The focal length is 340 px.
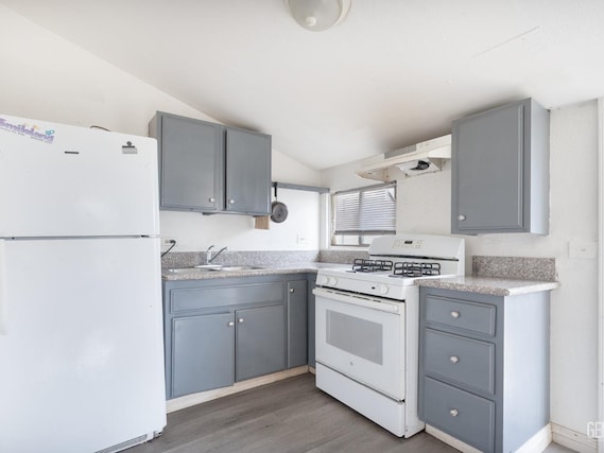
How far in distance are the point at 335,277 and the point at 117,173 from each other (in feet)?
4.96

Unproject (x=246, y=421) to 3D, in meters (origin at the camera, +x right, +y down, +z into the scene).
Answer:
(-0.35, 1.24, 2.15)

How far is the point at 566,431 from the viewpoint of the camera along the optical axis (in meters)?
1.97

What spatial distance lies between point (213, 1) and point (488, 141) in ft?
5.63

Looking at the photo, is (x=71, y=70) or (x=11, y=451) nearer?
(x=11, y=451)

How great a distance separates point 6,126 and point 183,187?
113 centimetres

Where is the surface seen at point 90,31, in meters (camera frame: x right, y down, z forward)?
(-1.44, -1.33, 2.26)

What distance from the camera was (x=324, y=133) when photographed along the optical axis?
2916 mm

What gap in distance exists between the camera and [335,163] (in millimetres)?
3485

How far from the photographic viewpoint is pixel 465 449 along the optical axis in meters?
1.87

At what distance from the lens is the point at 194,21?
76.8 inches

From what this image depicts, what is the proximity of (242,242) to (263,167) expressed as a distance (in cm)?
75

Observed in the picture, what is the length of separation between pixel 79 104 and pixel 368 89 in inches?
83.0

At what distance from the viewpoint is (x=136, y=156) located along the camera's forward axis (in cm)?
183

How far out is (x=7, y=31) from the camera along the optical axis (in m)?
2.22

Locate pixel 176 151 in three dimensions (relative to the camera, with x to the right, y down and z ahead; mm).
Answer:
(-949, -570, 2532)

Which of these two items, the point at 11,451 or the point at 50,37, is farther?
the point at 50,37

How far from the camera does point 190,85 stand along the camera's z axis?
2.63 meters

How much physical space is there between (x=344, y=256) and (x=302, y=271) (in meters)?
0.75

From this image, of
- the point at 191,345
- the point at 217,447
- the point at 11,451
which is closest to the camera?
the point at 11,451

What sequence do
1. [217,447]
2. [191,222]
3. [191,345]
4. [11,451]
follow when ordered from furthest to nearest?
[191,222], [191,345], [217,447], [11,451]

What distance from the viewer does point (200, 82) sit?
8.37 feet

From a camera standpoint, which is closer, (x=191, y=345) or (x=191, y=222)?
(x=191, y=345)
